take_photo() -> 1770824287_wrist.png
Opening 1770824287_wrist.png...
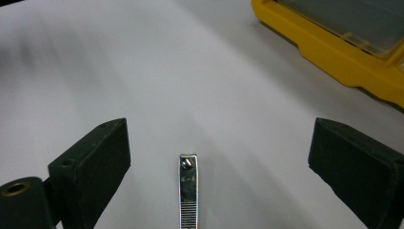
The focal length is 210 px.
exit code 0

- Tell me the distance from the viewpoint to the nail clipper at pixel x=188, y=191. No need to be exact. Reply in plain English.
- The nail clipper at pixel x=188, y=191 is at a depth of 122mm.
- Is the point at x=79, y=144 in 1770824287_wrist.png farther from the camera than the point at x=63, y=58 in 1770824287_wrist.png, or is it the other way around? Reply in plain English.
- Of the point at x=79, y=144 in 1770824287_wrist.png and the point at x=63, y=58 in 1770824287_wrist.png, the more distant from the viewpoint is the point at x=63, y=58 in 1770824287_wrist.png.
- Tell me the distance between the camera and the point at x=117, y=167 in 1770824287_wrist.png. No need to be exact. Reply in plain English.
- From where the picture was taken, the point at x=117, y=167 in 1770824287_wrist.png is about 82mm away.
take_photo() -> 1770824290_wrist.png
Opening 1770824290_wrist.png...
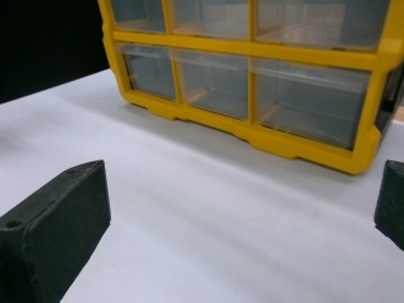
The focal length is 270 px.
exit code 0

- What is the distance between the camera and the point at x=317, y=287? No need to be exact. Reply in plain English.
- From the viewpoint of this photo, the point at x=317, y=287 is 179mm away.
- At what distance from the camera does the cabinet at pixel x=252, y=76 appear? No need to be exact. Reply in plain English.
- The z-distance from the camera to the cabinet at pixel x=252, y=76 is 294mm.
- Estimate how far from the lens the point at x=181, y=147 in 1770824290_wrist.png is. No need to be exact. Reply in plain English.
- The point at x=181, y=147 in 1770824290_wrist.png appears at a camera distance of 348mm.
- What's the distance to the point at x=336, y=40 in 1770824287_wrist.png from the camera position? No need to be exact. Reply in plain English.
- The estimated depth of the point at x=336, y=40 in 1770824287_wrist.png from the camera is 167mm.
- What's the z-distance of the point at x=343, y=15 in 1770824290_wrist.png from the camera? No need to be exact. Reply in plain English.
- Judging by eye, the point at x=343, y=15 in 1770824290_wrist.png is 216mm from the camera.
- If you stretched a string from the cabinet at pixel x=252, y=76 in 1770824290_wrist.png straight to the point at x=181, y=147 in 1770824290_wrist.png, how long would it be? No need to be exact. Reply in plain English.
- Between the cabinet at pixel x=252, y=76 in 1770824290_wrist.png and the point at x=181, y=147 in 1770824290_wrist.png, the distance is 124mm.
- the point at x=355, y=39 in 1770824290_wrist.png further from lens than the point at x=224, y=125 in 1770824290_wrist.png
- No.
